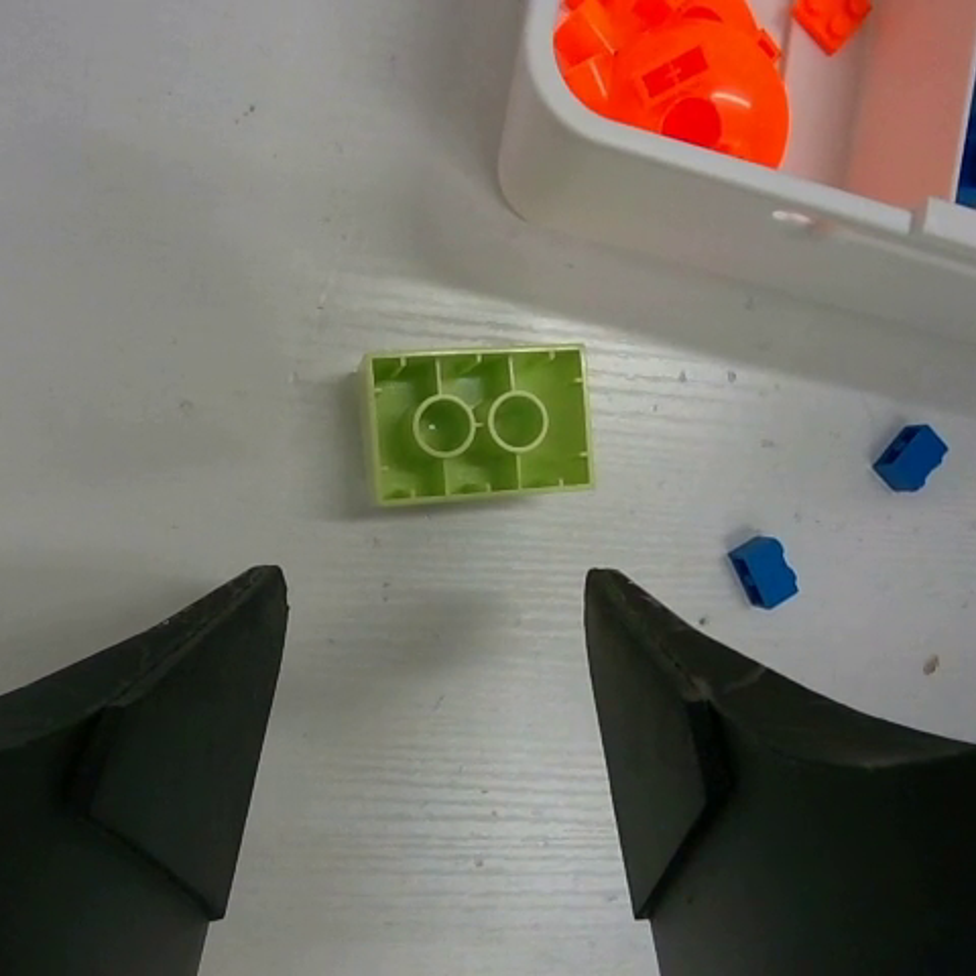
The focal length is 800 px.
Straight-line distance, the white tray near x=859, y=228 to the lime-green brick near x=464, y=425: 8.4cm.
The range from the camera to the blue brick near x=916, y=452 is 20.7cm.
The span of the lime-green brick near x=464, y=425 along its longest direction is 4.8cm.
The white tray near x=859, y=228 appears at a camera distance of 14.6cm.
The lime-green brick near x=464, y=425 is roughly 3.1cm across.
